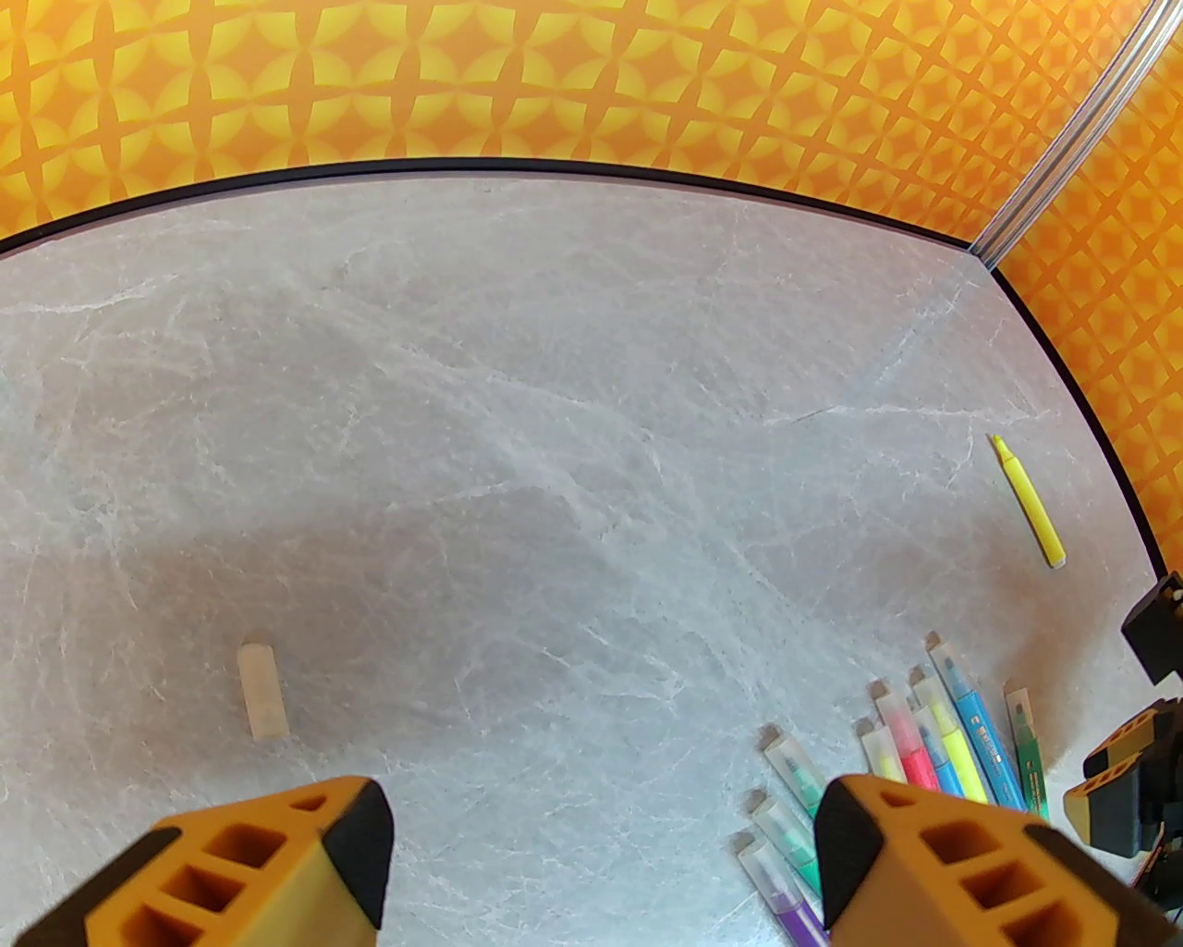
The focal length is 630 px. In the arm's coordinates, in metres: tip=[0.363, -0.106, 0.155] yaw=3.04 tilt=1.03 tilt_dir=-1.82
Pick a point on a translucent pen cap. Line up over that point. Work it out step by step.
Translucent pen cap: pixel (762, 863)
Where the gripper would land: (464, 808)
Gap right in the image ≈ 0.124 m
Gap up in the image ≈ -0.030 m
Image right, in the arm's axes = (cos(yaw), sin(yaw)) = (cos(3.04), sin(3.04)) = (-0.995, 0.101)
Image up, in the arm's axes = (-sin(yaw), cos(yaw)) = (-0.101, -0.995)
Move = gap right · image right + gap up · image up = 0.124 · (-0.995, 0.101) + (-0.030) · (-0.101, -0.995) = (-0.120, 0.042) m
Goal = tip + move = (0.363, -0.106) + (-0.120, 0.042) = (0.243, -0.064) m
Distance to move = √((-0.120)² + 0.042²) = 0.127 m
Already lined up (within 0.02 m)? 0.127 ≥ 0.02, so no
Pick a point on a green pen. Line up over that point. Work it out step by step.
Green pen: pixel (1017, 698)
Where the gripper would land: (464, 808)
Gap right in the image ≈ 0.339 m
Gap up in the image ≈ 0.034 m
Image right, in the arm's axes = (cos(yaw), sin(yaw)) = (cos(3.04), sin(3.04)) = (-0.995, 0.101)
Image up, in the arm's axes = (-sin(yaw), cos(yaw)) = (-0.101, -0.995)
Move = gap right · image right + gap up · image up = 0.339 · (-0.995, 0.101) + 0.034 · (-0.101, -0.995) = (-0.341, 0.000) m
Goal = tip + move = (0.363, -0.106) + (-0.341, 0.000) = (0.022, -0.106) m
Distance to move = √((-0.341)² + 0.000²) = 0.341 m
Already lined up (within 0.02 m)? 0.341 ≥ 0.02, so no
